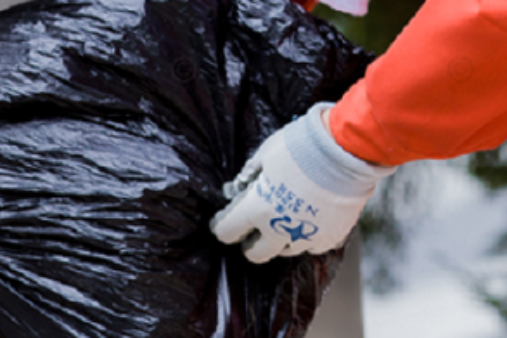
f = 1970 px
Let me know the depth of the point at 324,205. I need it in meters.
Answer:
Approximately 1.94 m.
How far away does the white glove sit from the point where this was shot? I need it in meters.
Answer:
Approximately 1.93 m.
Report the depth value at the black garbage bag @ 97,195. I need it in meters.
Answer:
Approximately 1.93 m.
Tell me the distance between the camera and the point at 296,221. I need it in meters.
Answer:
Approximately 1.94 m.
From where this photo was taken, how far away is the point at 147,245? I need it in meters.
Answer:
Approximately 1.93 m.
What depth would a depth sensor at the camera report for the point at 419,65? I need it in meters.
Answer:
Approximately 1.83 m.
Quick check: how far is the white glove @ 296,193 from the black garbage bag @ 97,195? I need it in meters.
Answer:
Approximately 0.20 m.
